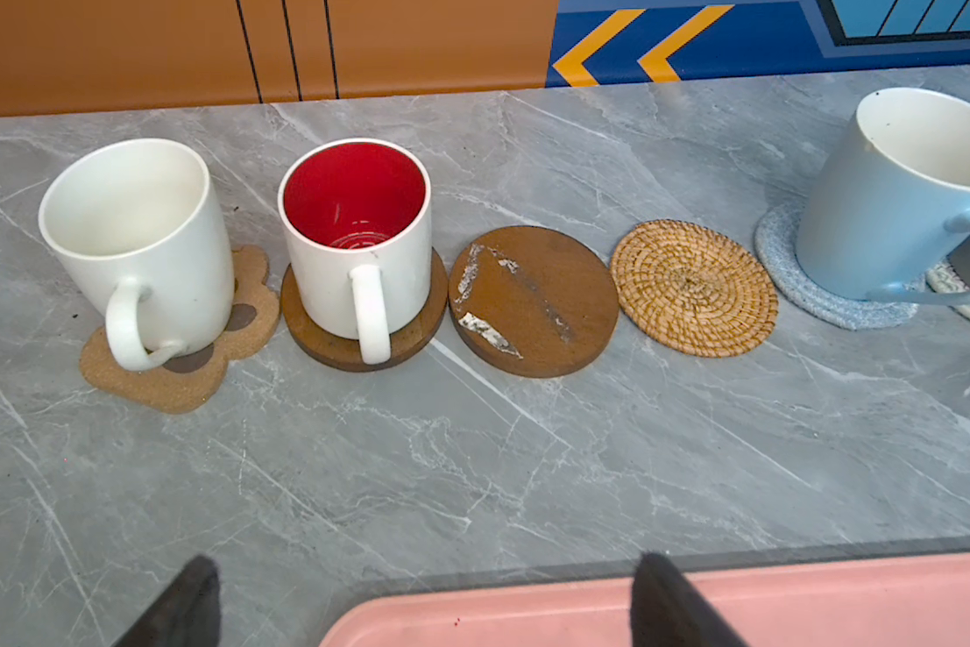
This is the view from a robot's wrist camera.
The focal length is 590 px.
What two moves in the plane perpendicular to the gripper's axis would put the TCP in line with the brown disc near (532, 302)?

right: 0.071 m, down: 0.107 m

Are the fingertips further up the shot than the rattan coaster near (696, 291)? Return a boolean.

false

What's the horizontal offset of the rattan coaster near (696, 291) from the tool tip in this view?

right: 0.183 m

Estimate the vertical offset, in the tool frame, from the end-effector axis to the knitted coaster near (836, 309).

down: 0.112 m

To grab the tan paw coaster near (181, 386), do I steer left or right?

left

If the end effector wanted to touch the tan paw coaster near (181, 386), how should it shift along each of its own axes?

left: 0.140 m, down: 0.132 m, forward: 0.217 m

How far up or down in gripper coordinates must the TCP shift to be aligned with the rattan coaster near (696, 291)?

down: 0.108 m

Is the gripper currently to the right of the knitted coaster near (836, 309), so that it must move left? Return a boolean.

false

